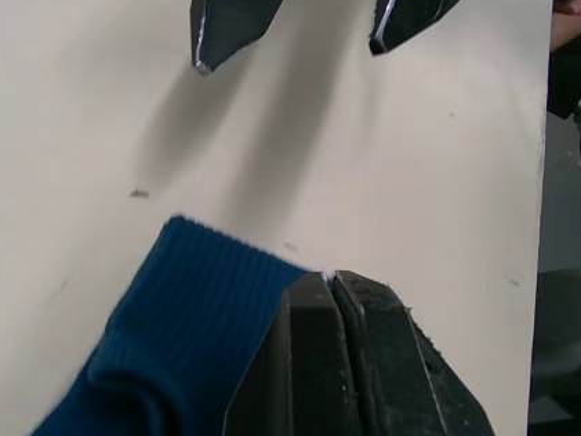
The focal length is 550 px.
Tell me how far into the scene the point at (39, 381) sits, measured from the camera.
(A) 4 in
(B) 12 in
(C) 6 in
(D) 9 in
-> (C) 6 in
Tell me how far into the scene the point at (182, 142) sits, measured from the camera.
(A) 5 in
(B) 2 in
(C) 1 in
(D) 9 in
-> (D) 9 in
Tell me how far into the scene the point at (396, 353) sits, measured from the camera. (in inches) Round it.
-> 3 in
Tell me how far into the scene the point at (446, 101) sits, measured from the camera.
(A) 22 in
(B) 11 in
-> (B) 11 in
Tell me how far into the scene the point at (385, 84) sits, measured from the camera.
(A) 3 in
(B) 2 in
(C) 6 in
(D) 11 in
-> (D) 11 in
